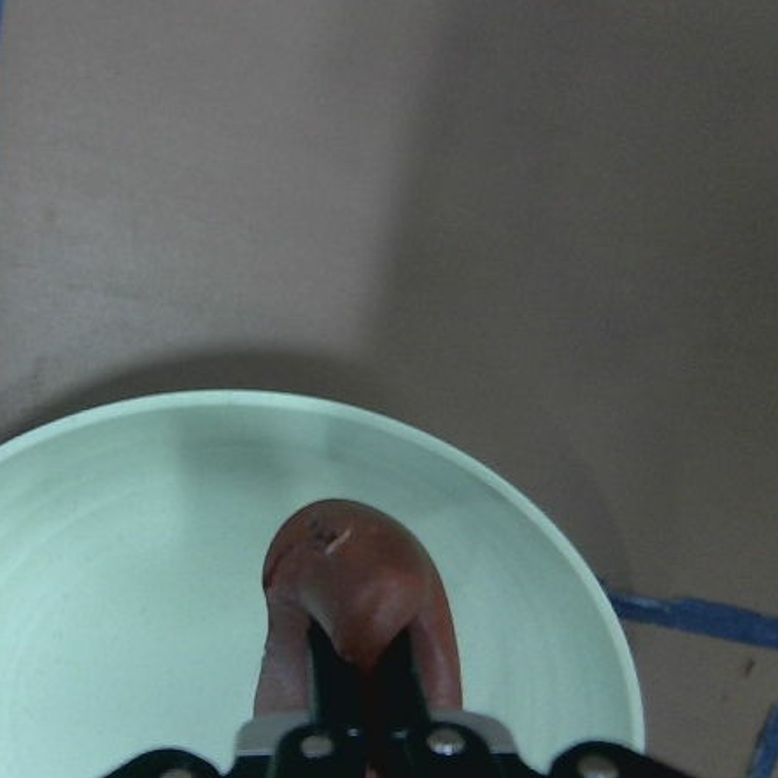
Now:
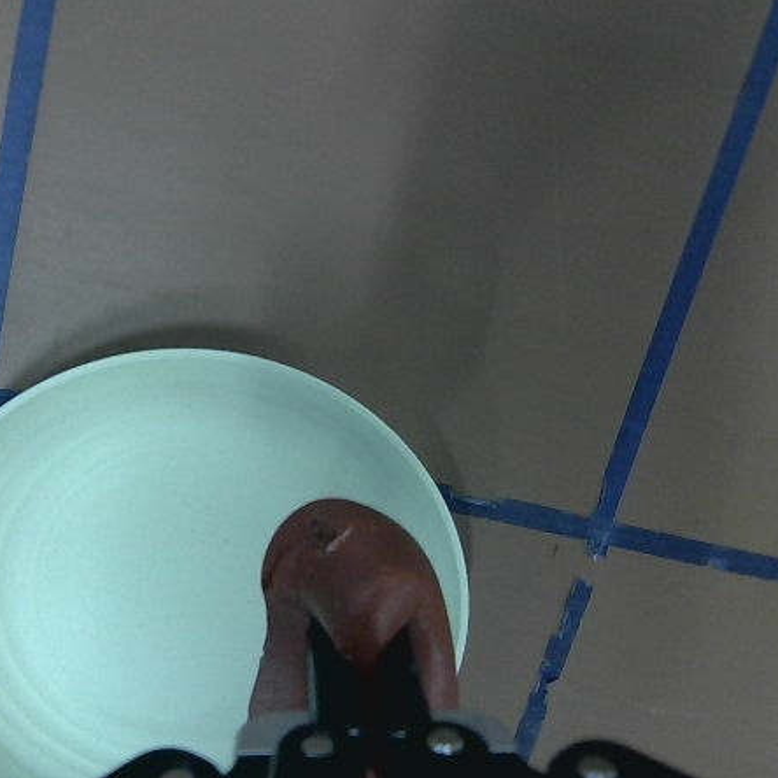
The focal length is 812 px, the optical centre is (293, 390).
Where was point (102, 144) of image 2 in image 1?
[101, 79]
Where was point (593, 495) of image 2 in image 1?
out of view
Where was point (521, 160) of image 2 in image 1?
[732, 101]
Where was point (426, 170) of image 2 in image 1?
[589, 117]
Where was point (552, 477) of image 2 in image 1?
[752, 566]
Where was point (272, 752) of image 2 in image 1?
on the gripper
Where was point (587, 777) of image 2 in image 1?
on the gripper
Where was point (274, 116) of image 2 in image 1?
[361, 34]
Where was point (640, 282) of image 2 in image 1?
out of view
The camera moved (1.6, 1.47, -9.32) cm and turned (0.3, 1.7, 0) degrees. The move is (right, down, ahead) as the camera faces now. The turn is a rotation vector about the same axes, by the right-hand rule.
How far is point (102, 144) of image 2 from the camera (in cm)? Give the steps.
In image 1: (101, 79)
Lens distortion: small
Without the rotation = (101, 79) rotated by (-0.3, -1.7, 0) degrees = (76, 82)
Shift in y = 82 - 144 = -62 px
Pixels from centre = 82 - 390 = -308 px
Depth = (focal length * move down - pixels from centre * move ahead) / shift = (812 * 1.47 - (-308) * (-9.32)) / (-62) = (1193.64 - 2870.56) / (-62) = -1676.92 / (-62) = 27.0 cm
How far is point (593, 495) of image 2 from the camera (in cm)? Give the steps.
In image 1: out of view, so can't triangulate
Depth by eye ≈ 31.5 cm
